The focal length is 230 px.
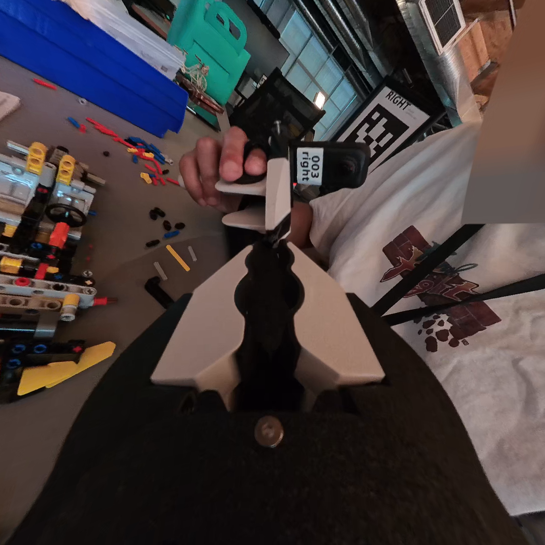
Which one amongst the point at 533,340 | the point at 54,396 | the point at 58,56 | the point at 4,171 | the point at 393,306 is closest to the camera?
the point at 54,396

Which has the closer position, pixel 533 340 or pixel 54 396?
pixel 54 396

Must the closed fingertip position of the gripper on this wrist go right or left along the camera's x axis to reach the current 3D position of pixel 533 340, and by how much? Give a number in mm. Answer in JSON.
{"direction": "right", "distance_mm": 226}

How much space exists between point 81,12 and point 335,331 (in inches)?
18.81

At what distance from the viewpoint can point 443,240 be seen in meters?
0.28

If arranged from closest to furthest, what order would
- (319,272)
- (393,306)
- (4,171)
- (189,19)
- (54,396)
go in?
1. (319,272)
2. (54,396)
3. (4,171)
4. (393,306)
5. (189,19)

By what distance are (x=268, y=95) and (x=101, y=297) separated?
1.45 m

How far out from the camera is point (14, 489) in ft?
0.35

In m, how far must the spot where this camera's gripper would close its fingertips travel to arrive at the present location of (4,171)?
0.20

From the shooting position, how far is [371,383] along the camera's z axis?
2.51 inches

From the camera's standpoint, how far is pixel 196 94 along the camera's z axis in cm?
91.6

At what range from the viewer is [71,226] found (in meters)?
0.18

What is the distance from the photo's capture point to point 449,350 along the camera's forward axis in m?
0.23

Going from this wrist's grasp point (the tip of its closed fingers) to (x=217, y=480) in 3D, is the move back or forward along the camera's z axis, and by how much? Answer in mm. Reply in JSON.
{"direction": "back", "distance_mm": 110}

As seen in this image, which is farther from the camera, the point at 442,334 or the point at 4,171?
the point at 442,334

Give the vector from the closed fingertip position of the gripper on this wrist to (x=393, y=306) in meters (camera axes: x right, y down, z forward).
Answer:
(0.150, 0.056, 0.130)

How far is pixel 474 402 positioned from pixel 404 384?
22.2 centimetres

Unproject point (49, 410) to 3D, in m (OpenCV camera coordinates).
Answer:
(-0.125, 0.077, 0.128)

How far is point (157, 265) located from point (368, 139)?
74.9 cm

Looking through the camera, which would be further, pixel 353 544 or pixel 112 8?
pixel 112 8

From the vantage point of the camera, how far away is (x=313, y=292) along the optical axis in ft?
0.31

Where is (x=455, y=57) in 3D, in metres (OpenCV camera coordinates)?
(2.433, -2.855, 3.036)

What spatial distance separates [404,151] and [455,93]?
4568mm

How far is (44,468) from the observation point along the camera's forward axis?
0.12 m

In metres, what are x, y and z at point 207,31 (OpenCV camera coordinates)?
(-0.277, -1.031, 0.980)

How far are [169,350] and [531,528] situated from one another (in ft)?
1.01

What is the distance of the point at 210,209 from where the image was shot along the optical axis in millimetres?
398
